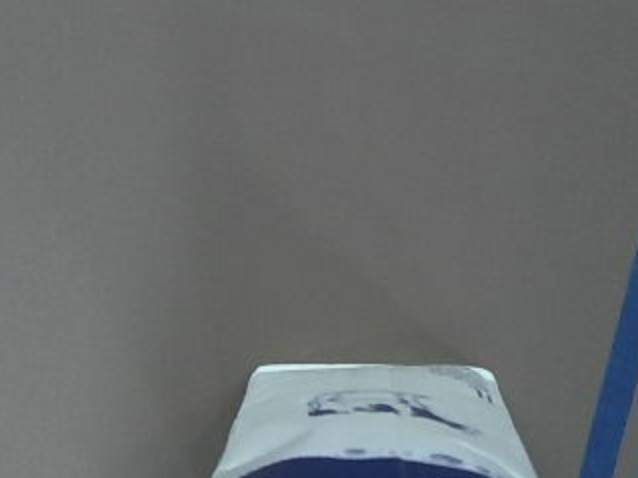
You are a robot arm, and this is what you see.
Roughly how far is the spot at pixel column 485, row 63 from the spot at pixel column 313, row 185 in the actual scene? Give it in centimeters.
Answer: roughly 6.2 cm
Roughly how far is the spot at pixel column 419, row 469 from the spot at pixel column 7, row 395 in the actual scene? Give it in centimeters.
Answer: roughly 17.4 cm
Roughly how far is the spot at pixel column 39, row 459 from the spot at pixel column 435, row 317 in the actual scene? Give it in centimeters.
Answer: roughly 13.3 cm
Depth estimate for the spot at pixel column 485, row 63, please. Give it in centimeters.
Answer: roughly 27.4 cm
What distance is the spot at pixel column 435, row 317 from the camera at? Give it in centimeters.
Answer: roughly 28.2 cm
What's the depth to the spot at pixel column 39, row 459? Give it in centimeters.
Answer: roughly 29.5 cm
